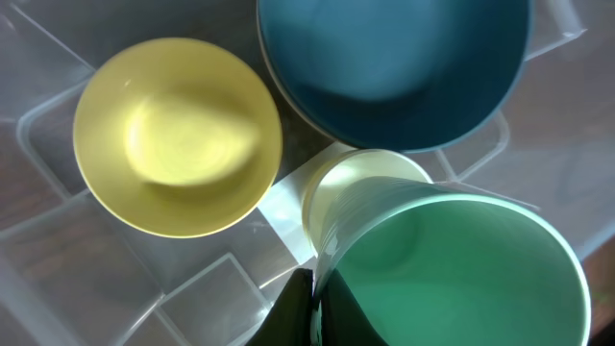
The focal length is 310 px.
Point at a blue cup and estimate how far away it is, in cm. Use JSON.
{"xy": [394, 68], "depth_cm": 24.5}
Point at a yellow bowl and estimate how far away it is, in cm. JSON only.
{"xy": [178, 138], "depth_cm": 22.9}
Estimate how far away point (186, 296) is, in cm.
26.1
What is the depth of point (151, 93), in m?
0.209
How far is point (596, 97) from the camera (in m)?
0.330
